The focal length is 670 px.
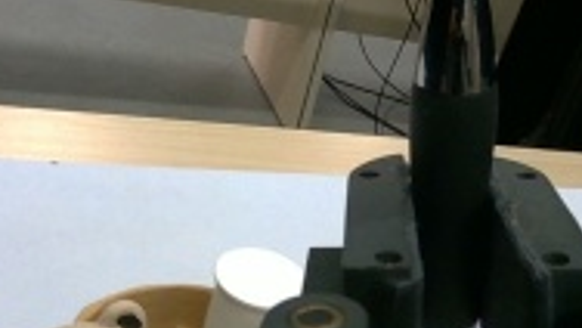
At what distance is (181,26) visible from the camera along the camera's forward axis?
2555 millimetres

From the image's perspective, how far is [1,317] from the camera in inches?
11.43

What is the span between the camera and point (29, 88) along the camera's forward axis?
189.0cm

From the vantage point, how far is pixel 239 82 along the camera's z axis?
88.80 inches

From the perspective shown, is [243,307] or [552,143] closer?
[243,307]

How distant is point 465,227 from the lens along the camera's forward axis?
9.7 centimetres

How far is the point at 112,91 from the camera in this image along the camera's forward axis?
1.983 meters

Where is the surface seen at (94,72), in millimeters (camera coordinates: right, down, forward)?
(-563, -267, 2055)

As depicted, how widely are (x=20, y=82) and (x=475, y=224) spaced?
1.961 metres

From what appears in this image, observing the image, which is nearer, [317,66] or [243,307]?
[243,307]

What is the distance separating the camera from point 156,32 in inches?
96.02

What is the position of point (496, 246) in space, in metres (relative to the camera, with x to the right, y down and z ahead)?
(0.029, 0.011, 0.091)

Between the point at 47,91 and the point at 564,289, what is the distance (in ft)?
6.395

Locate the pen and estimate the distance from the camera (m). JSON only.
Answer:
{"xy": [453, 181], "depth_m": 0.094}

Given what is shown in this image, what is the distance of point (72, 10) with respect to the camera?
2410 millimetres

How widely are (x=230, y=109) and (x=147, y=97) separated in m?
0.240

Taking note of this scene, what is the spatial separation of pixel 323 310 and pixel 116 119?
1.433ft

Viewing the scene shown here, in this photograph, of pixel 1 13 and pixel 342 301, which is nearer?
pixel 342 301
